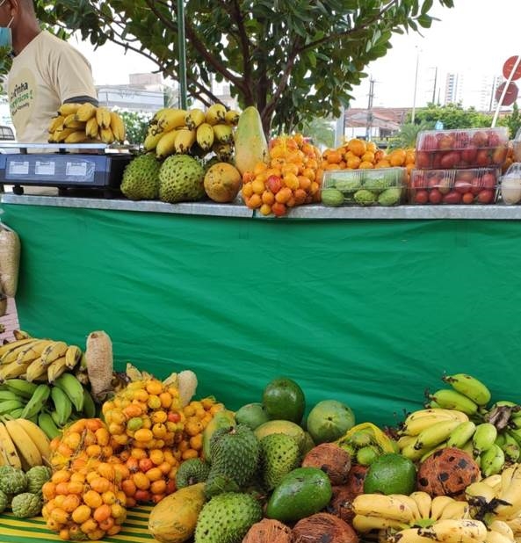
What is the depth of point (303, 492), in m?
1.719
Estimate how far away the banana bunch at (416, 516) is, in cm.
163.2
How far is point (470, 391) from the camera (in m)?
2.186
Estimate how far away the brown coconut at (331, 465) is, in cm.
190.6
